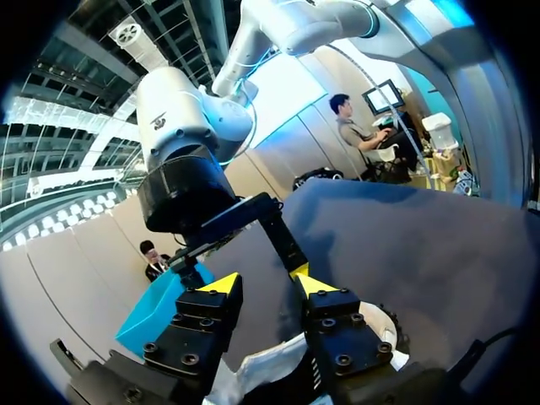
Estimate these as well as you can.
> I'd like the distance from the camera to the surface at (383, 116).
A: 74 inches
B: 158 inches
C: 34 inches
A
> Report the depth value at the surface at (396, 144).
A: 132 inches
B: 83 inches
C: 210 inches
D: 52 inches
D
> Is it the case that the surface at (160, 103) lies farther from the camera than the surface at (259, 84)?
A: Yes
B: No
B
> From where this photo was taken, how far away is the surface at (187, 141)?
A: 11 inches
B: 7 inches
C: 2 inches
D: 4 inches
B
> depth check: the surface at (367, 207) vs the surface at (233, 126), which is farther
A: the surface at (367, 207)
B: the surface at (233, 126)
A
> What is the distance between the surface at (259, 84) and the surface at (233, 126), measured point to point?
A: 66 inches
B: 35 inches
C: 18 inches
A
